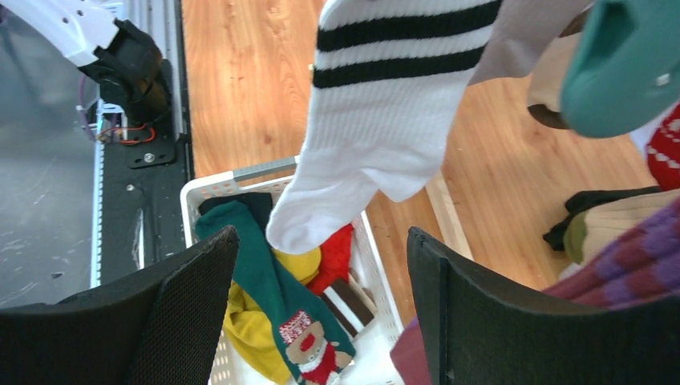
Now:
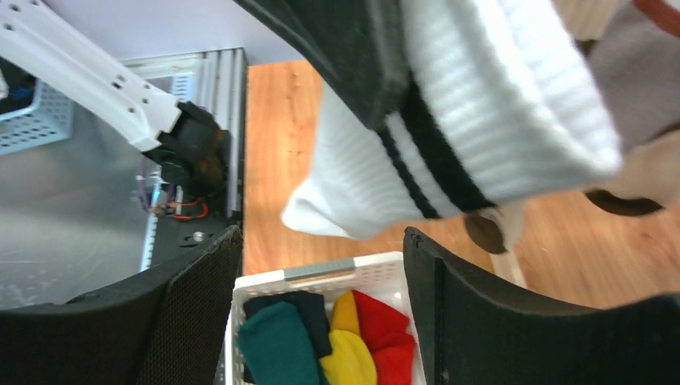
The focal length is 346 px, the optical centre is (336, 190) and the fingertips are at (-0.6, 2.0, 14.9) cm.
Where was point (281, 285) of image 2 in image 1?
[232, 186]
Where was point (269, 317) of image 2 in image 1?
[223, 212]
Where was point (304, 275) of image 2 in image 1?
[252, 174]
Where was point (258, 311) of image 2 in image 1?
[212, 208]
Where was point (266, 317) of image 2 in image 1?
[220, 212]
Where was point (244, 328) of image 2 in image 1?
[201, 220]
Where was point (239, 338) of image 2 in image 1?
[196, 230]
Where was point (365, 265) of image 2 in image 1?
[305, 160]
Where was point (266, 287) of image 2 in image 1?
[218, 189]
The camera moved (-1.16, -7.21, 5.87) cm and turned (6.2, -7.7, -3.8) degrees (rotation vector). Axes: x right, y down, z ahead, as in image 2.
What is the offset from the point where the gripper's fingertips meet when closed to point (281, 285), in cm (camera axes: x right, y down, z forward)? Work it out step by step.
Match in image 1: (232, 186)
Lens distortion: small
Corrected for the turn = (232, 186) rotated by (-6.2, 7.7, 3.8) degrees = (280, 218)
Parallax in y = 218 - 285 = -67 px
Pixels from centre = 218 - 190 = 28 px
Depth = (focal length * move down - pixels from centre * move ahead) / parallax = (346 * (-7.21) - 28 * 5.87) / (-67) = (-2494.66 - 164.36) / (-67) = -2659.02 / (-67) = 39.7 cm
Right of the camera = (x - centre x) * depth / focal length = (281 - 336) * 39.7 / 346 = -6.3 cm
Down from the camera = (y - centre y) * depth / focal length = (285 - 190) * 39.7 / 346 = 10.9 cm
From the fingertips = (right, down, depth) - fingertips = (-6.3, 10.9, 39.7) - (-0.6, 2.0, 14.9) = (-5.7, 8.9, 24.8) cm
Between the fingers? no
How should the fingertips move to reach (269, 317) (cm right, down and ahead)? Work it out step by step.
Match in image 1: (223, 212)
Lens distortion: small
Corrected for the turn = (223, 212) rotated by (-6.2, 7.7, 3.8) degrees = (269, 243)
Parallax in y = 243 - 317 = -74 px
Pixels from centre = 243 - 190 = 53 px
Depth = (focal length * move down - pixels from centre * move ahead) / parallax = (346 * (-7.21) - 53 * 5.87) / (-74) = (-2494.66 - 311.11) / (-74) = -2805.77 / (-74) = 37.9 cm
Right of the camera ≈ -7.5 cm
Down from the camera ≈ 13.9 cm
From the fingertips = (right, down, depth) - fingertips = (-7.5, 13.9, 37.9) - (-0.6, 2.0, 14.9) = (-6.9, 11.9, 23.0) cm
Between the fingers? no
